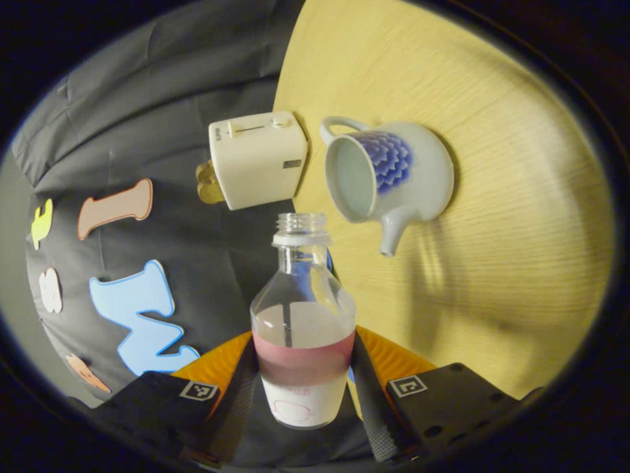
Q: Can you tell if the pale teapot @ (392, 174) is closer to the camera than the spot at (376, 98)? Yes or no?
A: yes
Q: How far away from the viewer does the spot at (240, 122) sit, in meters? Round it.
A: 0.27 meters
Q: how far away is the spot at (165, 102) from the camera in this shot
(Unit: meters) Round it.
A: 0.36 meters
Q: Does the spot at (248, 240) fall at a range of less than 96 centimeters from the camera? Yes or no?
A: yes
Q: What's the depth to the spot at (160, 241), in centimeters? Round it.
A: 42 centimeters
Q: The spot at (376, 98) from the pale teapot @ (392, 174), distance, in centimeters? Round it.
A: 12 centimeters
